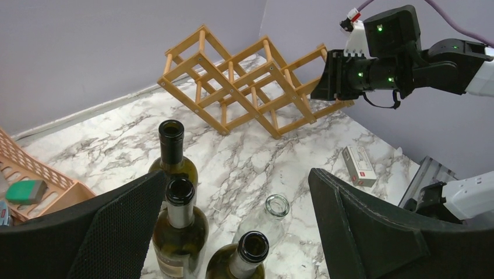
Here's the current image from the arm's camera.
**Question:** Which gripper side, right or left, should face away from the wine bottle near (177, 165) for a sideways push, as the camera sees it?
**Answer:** right

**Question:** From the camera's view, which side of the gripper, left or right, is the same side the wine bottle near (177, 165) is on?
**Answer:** left

